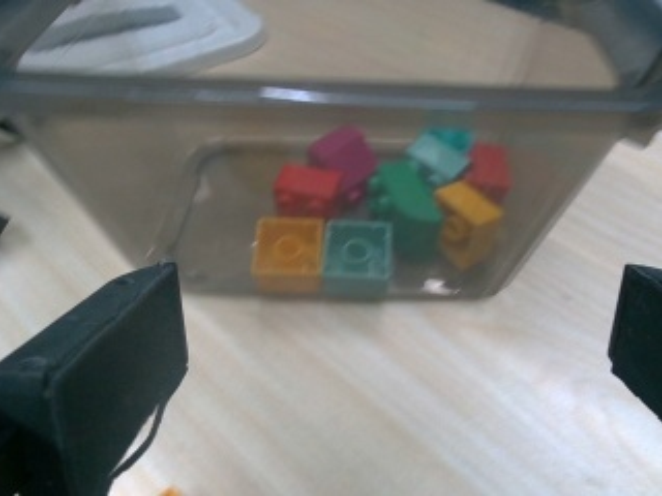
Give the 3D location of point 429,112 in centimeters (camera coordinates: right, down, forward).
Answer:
(2.6, -3.6, 11.8)

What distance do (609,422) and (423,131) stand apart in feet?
0.51

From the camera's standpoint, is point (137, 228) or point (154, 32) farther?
point (154, 32)

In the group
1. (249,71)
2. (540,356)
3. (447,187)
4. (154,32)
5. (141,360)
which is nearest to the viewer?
(141,360)

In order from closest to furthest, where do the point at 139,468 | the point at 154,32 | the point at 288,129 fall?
the point at 288,129 → the point at 139,468 → the point at 154,32

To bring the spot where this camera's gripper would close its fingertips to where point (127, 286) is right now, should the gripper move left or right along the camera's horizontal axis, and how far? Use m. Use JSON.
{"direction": "left", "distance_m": 0.050}

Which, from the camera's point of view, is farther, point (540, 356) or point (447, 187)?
point (540, 356)

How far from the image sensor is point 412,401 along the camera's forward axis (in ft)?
0.64

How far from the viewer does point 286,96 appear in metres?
0.12

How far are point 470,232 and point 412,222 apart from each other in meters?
0.03

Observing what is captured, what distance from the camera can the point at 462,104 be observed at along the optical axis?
11.7cm

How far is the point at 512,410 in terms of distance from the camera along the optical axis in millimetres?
193

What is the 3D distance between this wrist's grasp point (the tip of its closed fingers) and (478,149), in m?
0.06

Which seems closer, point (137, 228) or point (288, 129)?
point (288, 129)

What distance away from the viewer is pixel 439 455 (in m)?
0.18

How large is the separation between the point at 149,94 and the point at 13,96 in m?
0.04

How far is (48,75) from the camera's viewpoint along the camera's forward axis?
0.12m

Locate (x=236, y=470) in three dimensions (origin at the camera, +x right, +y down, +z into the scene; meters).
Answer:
(-0.037, 0.089, 0.180)

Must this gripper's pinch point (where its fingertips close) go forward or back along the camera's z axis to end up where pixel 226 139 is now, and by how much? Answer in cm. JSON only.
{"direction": "forward", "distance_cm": 2.7}

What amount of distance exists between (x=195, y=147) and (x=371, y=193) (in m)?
0.06

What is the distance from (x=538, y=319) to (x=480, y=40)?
159mm

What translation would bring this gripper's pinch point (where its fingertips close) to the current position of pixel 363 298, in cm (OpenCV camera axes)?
(0.1, 1.7, 11.7)

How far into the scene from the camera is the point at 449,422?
0.625ft

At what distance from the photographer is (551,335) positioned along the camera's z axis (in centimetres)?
21.6

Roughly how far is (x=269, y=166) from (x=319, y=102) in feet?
0.12

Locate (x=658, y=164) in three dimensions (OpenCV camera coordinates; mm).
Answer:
(228, -58, 298)

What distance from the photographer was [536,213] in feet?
0.56
